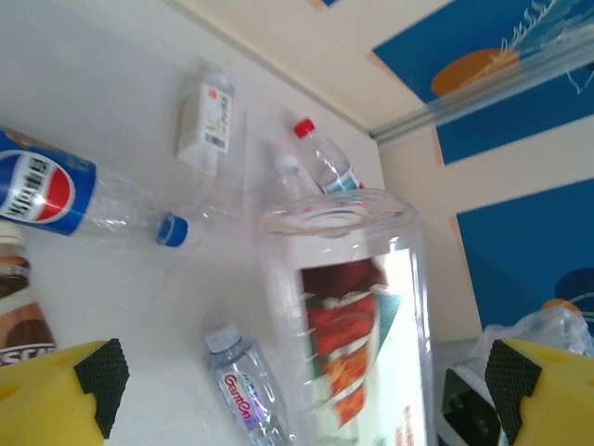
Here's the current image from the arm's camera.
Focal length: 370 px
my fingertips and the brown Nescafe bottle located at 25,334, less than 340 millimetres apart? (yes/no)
yes

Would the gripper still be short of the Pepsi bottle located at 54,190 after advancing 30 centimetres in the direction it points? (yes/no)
no

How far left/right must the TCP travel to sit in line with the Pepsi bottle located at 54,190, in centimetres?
left: 17.2

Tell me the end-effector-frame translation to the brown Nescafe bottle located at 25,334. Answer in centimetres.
left: 16.8, then down: 8.5, then forward: 9.8

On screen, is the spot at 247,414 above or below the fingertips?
below

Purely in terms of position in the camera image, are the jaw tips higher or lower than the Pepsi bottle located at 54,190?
lower

